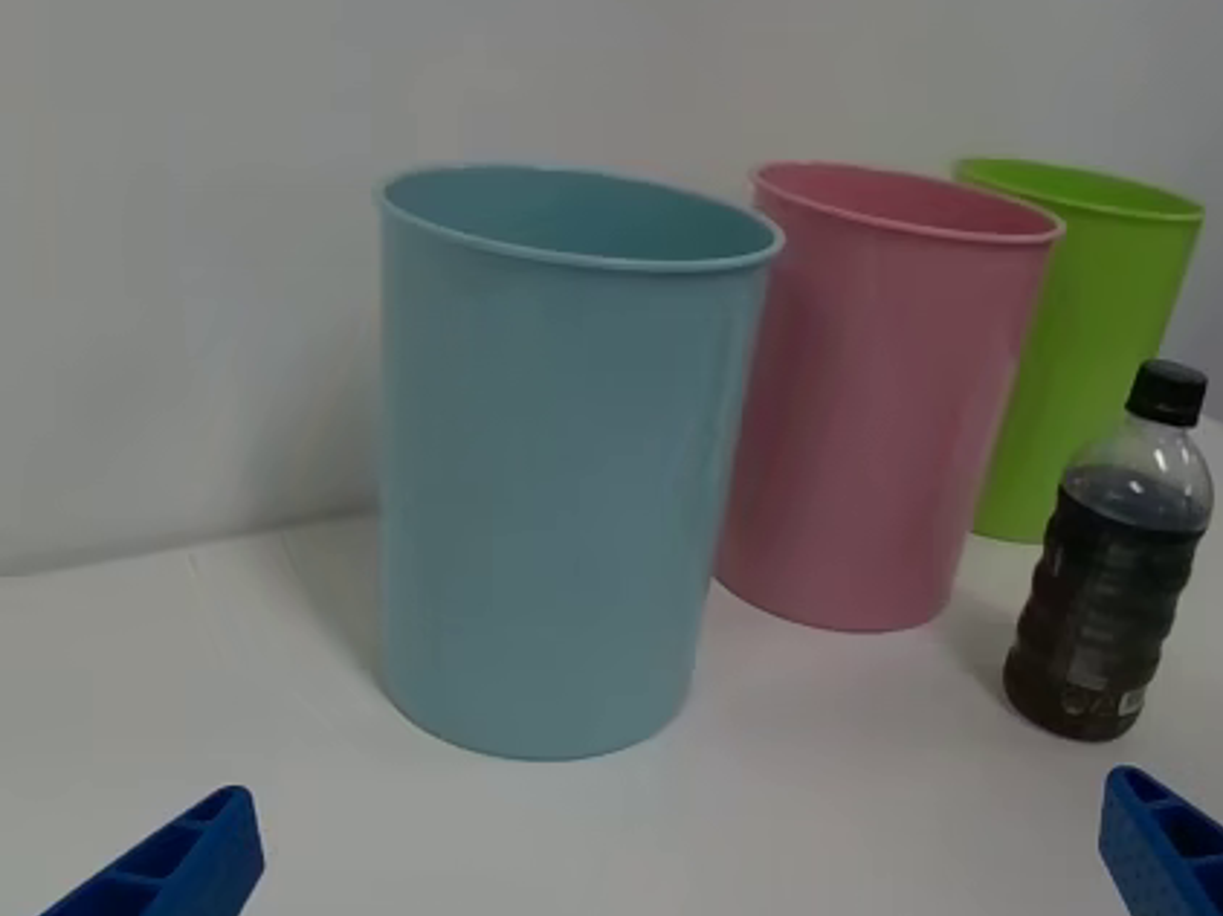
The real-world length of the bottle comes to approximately 16.9 centimeters.
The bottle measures 6.0 centimeters across.
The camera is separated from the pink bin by 50.4 centimeters.
